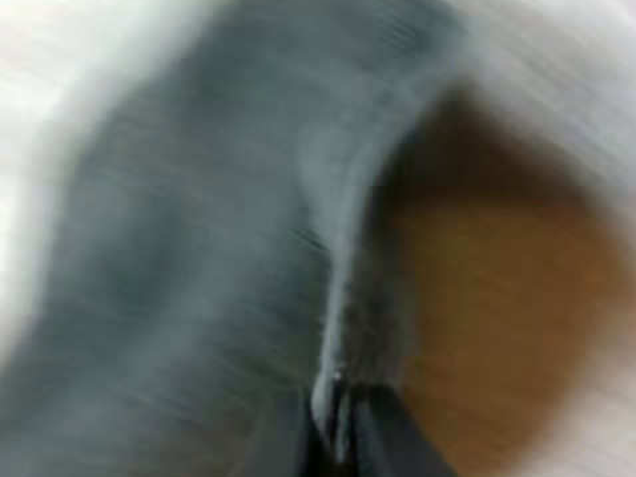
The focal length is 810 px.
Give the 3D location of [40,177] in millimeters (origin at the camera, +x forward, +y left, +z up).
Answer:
(364, 125, 28)

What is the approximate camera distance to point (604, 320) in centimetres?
19.9

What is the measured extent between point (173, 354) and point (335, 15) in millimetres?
143

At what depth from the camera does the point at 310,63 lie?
0.883 ft

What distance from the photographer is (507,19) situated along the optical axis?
0.211 m

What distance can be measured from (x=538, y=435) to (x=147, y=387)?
0.170 meters

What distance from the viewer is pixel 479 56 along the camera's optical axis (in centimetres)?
21.7

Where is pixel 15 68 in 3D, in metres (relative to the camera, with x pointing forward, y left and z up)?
(0.373, 0.139, 0.078)

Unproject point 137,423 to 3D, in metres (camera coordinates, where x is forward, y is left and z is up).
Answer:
(0.331, 0.074, -0.076)

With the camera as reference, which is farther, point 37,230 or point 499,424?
point 37,230

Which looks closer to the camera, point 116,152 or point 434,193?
point 434,193

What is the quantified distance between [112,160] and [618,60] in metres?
0.210

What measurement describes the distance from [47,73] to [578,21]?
0.241 metres

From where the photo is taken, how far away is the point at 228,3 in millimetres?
287

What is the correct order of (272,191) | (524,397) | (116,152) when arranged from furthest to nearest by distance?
(116,152), (272,191), (524,397)

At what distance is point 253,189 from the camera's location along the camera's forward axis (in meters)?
0.288

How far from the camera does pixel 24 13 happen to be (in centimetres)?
36.4

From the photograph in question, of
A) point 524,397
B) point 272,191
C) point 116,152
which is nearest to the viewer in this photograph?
point 524,397

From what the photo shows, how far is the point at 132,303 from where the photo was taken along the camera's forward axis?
13.10 inches

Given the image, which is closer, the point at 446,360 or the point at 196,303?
the point at 446,360

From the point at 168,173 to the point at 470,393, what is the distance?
0.498ft

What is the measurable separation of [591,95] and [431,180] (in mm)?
50

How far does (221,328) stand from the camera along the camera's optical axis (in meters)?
0.303
